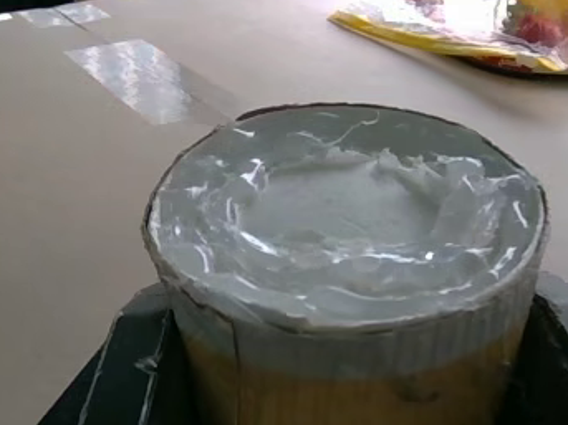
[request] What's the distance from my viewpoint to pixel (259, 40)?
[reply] 498 millimeters.
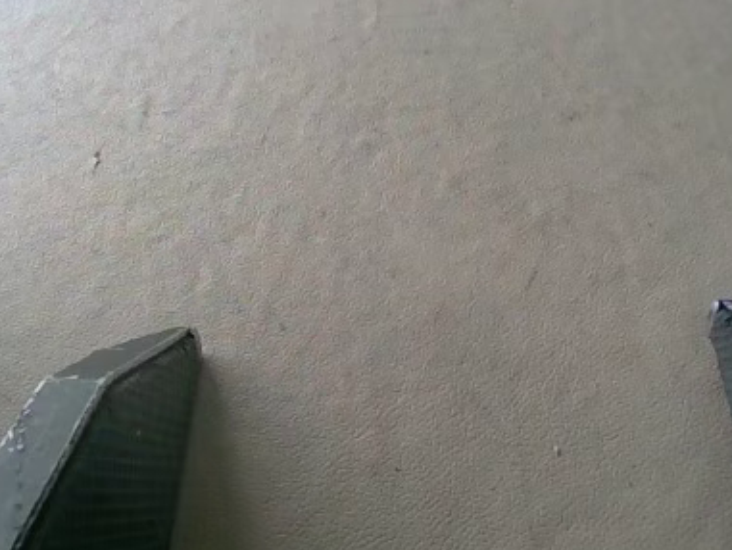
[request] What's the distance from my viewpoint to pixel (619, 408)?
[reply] 99 millimeters.
